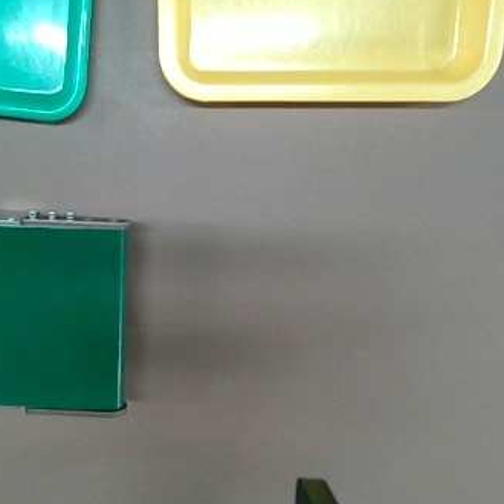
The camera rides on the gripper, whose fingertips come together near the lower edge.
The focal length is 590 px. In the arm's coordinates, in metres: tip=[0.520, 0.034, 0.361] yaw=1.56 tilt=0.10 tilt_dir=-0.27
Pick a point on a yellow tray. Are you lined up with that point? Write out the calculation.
Yellow tray: at (289, 3)
Spot straight below the gripper: (159, 258)
Offset right in the image ≈ 0.107 m
Offset up in the image ≈ 0.206 m
Image right, in the arm's axes = (cos(yaw), sin(yaw)) = (cos(1.56), sin(1.56)) = (0.011, 1.000)
Image up, in the arm's axes = (-sin(yaw), cos(yaw)) = (-1.000, 0.011)
Move = offset right × image right + offset up × image up = 0.107 × (0.011, 1.000) + 0.206 × (-1.000, 0.011) = (-0.205, 0.109) m
Goal = tip + move = (0.520, 0.034) + (-0.205, 0.109) = (0.315, 0.143) m
Distance to move = √((-0.205)² + 0.109²) = 0.232 m
Lined up (within 0.02 m)? 0.232 ≥ 0.02, so no
